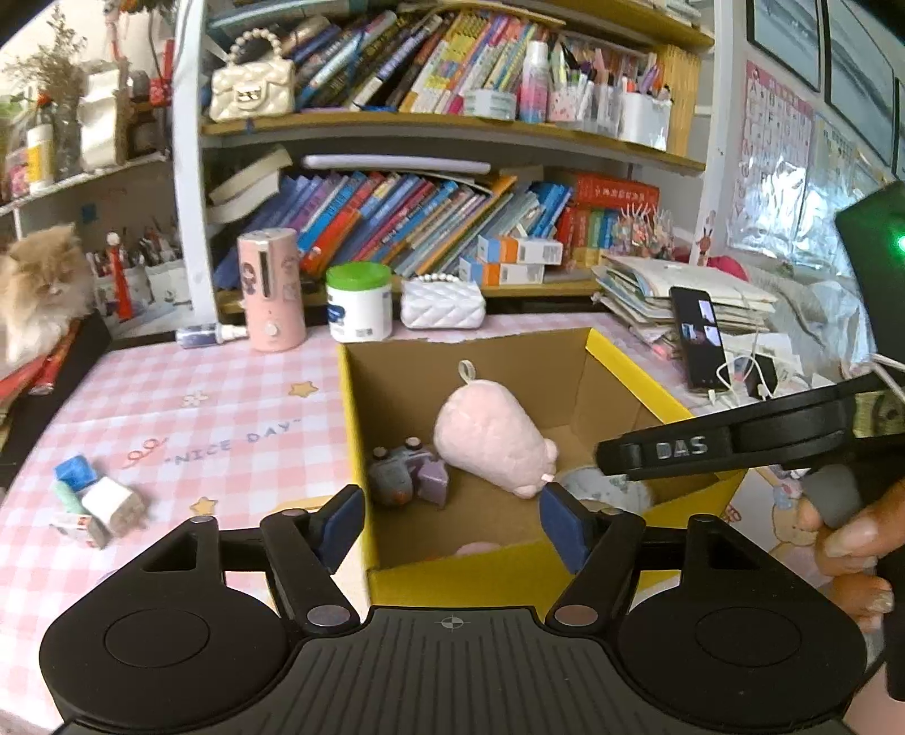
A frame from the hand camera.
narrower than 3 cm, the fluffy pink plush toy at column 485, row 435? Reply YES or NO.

NO

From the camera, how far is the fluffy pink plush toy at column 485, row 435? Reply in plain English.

Roughly 32.5 cm from the viewpoint.

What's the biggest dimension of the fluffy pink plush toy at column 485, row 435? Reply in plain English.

I'd put the fluffy pink plush toy at column 485, row 435 at 10.2 cm.

